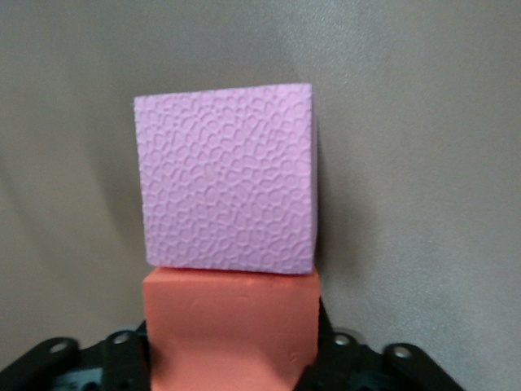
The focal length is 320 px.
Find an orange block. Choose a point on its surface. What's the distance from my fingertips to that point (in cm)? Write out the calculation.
Where the fingertips would meet: pixel (243, 318), depth ≈ 16.4 cm
Orange block: pixel (229, 330), depth ≈ 11.2 cm
Forward = object depth − fingertip depth = 11.2 − 16.4 = -5.2 cm
Right of the fingertips ≈ -0.2 cm
Down from the fingertips ≈ -1.5 cm
Total distance = √(forward² + right² + down²) = √((-5.2)² + (-0.2)² + (-1.5)²) = 5.4 cm
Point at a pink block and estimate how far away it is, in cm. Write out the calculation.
Pixel: (229, 155)
Opposite edges: (222, 89), (237, 269)
Size in the image = √((237 − 222)² + (269 − 89)²) = 181 px
Actual size ≈ 5.9 cm
Distance = focal length × actual size / size in the image = 320 × 5.9 / 181 = 10.4 cm
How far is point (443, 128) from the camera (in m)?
0.144
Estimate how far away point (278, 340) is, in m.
0.111
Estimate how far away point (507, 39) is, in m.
0.134
